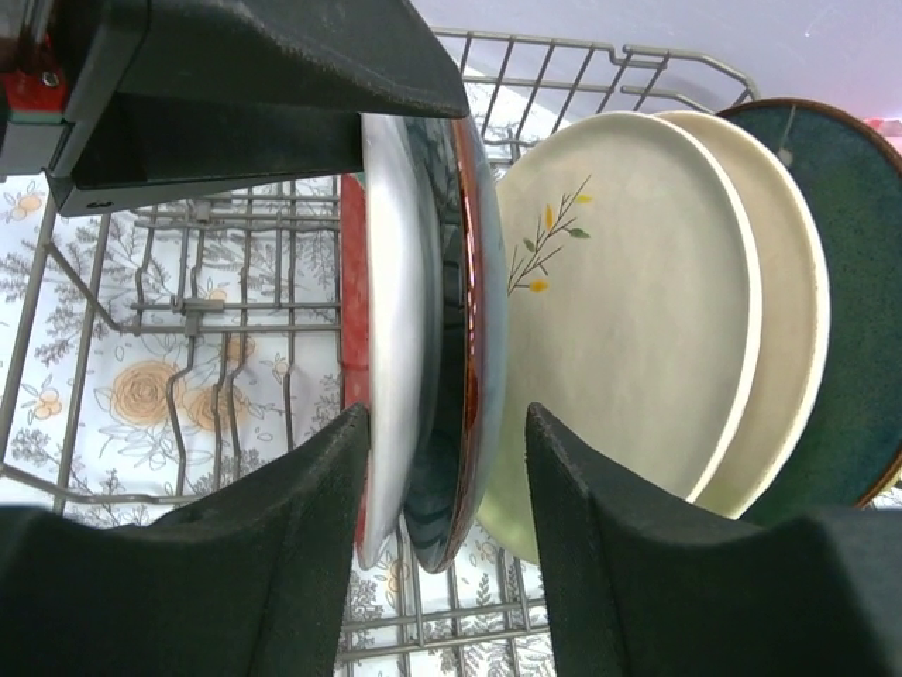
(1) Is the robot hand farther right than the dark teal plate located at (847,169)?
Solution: No.
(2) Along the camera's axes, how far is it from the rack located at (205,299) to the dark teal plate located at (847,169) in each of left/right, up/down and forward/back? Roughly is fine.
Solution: 0.31 m right, then 0.04 m up, then 0.13 m back.
